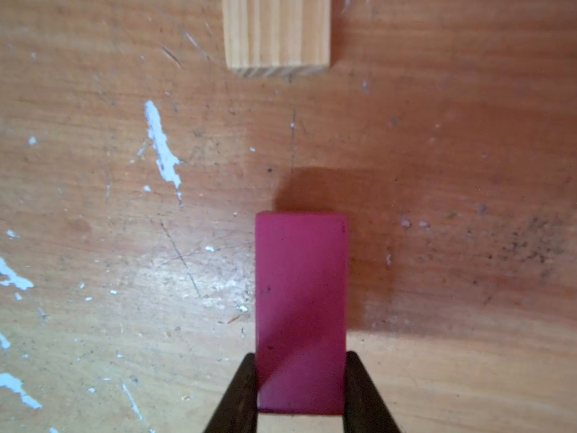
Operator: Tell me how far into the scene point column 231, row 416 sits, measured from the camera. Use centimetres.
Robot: approx. 6.8 centimetres
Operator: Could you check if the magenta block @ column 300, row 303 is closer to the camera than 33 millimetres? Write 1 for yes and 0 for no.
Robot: 0
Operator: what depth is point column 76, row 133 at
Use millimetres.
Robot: approx. 101 millimetres
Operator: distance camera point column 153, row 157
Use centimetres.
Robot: approx. 10.0 centimetres
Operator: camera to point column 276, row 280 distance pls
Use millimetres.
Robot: approx. 79 millimetres
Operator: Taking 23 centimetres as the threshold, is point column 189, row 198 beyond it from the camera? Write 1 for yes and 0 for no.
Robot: 0
